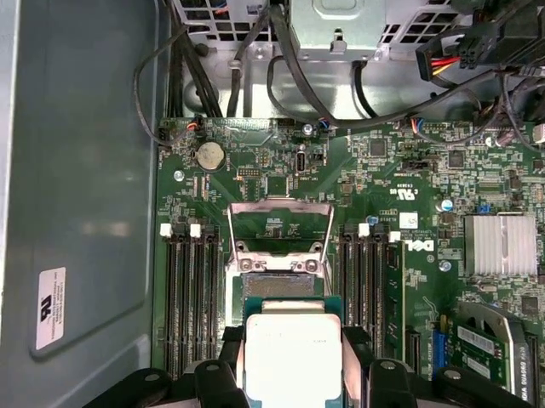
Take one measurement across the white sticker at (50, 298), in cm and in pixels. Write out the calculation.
Actual size: about 3.0 cm
Edge pixels: (49, 343), (52, 269)
Size in pixels = sqrt((52 - 49)^2 + (343 - 269)^2) = 74 px
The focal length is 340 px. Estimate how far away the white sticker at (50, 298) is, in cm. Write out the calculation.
Depth = focal length * actual size / size in pixels = 340 * 3.0 / 74 = 13.8 cm
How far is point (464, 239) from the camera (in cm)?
24.4
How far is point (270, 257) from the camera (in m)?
0.237
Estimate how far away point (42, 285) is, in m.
0.130
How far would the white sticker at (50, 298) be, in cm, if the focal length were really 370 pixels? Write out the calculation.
Depth = focal length * actual size / size in pixels = 370 * 3.0 / 74 = 15.0 cm
